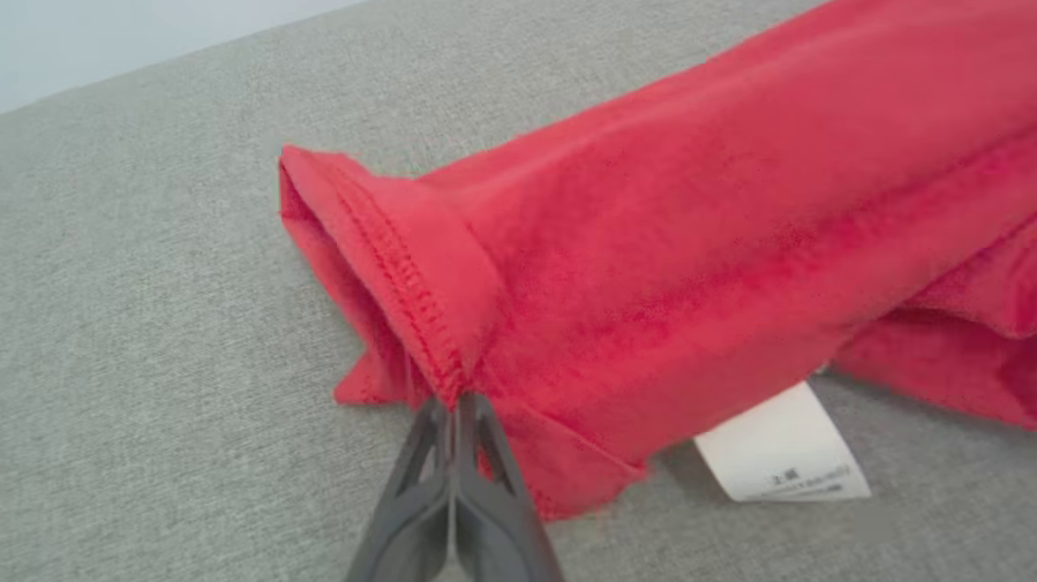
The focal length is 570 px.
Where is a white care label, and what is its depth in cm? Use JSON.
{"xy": [782, 447], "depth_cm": 12.1}
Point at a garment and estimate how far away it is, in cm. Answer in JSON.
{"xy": [748, 205], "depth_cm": 12.3}
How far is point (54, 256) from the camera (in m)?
0.20
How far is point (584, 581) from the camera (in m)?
0.12
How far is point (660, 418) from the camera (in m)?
0.12
